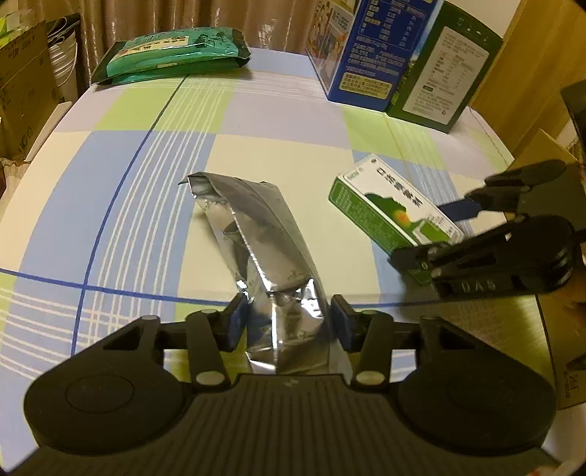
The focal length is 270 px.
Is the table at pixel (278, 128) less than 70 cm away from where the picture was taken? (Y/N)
Y
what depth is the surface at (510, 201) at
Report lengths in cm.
around 16.1 cm
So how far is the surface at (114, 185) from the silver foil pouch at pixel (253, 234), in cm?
around 16.2 cm
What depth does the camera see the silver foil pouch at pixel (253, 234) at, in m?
around 0.123 m
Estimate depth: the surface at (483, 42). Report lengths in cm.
around 23.2 cm
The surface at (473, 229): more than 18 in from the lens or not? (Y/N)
N
